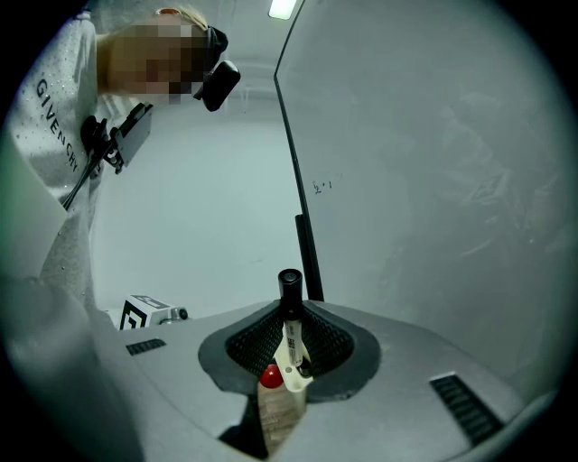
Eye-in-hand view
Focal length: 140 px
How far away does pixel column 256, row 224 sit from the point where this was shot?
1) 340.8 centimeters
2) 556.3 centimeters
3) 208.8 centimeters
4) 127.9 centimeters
4

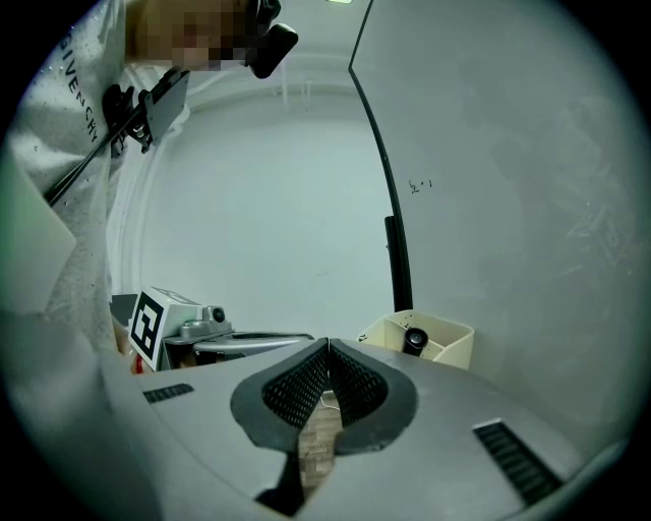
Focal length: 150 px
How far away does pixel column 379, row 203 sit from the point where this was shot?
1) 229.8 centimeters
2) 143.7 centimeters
2

